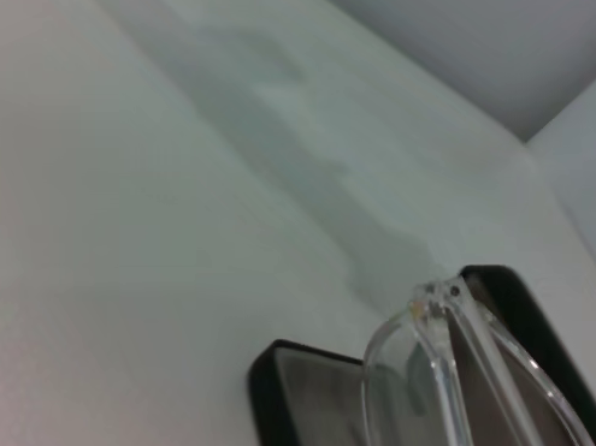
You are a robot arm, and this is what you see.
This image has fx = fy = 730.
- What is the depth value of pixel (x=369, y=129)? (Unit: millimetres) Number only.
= 513
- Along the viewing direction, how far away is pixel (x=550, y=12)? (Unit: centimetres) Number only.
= 67.9
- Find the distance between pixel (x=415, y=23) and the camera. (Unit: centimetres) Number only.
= 68.1
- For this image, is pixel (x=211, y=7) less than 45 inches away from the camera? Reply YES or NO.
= YES
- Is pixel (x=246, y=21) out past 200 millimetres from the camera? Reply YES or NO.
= YES
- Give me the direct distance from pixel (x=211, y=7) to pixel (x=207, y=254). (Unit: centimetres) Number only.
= 23.5
